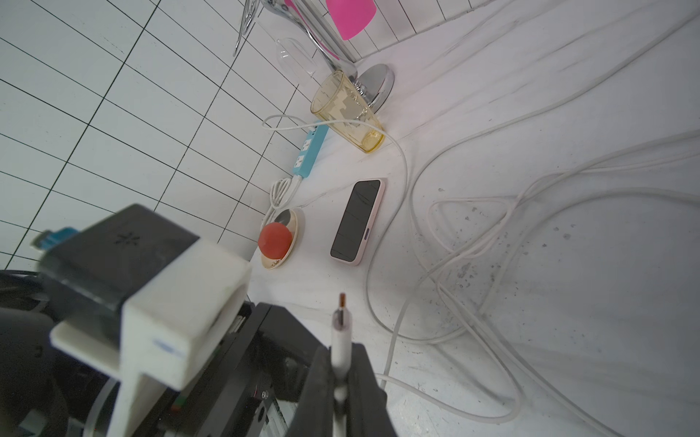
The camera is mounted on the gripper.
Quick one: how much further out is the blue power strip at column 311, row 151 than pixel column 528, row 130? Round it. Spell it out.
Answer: Thirty-eight centimetres.
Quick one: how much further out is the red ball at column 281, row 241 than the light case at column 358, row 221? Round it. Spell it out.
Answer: Thirteen centimetres.
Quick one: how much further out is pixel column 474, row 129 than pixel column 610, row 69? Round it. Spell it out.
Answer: Nine centimetres.
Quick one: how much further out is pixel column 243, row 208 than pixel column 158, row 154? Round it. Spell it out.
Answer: Fourteen centimetres.
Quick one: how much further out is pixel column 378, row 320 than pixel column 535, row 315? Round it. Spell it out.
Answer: Eleven centimetres.
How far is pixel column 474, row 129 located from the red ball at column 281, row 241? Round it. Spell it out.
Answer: Forty-three centimetres.
